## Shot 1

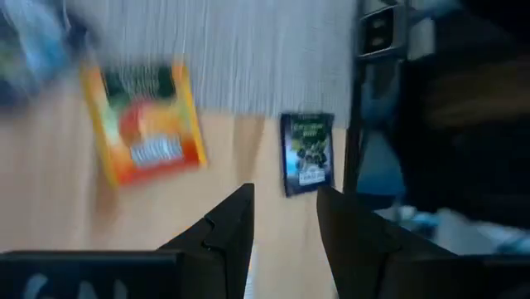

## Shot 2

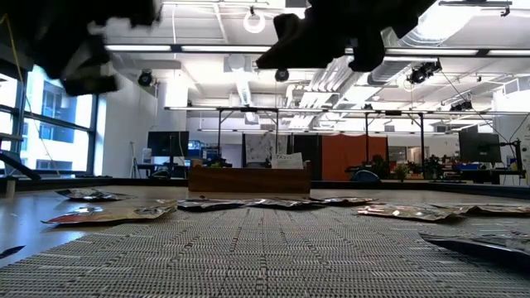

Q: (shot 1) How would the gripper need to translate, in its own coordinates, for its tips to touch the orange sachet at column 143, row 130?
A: 90 mm to the left, 9 mm up and 70 mm forward in the hand's frame.
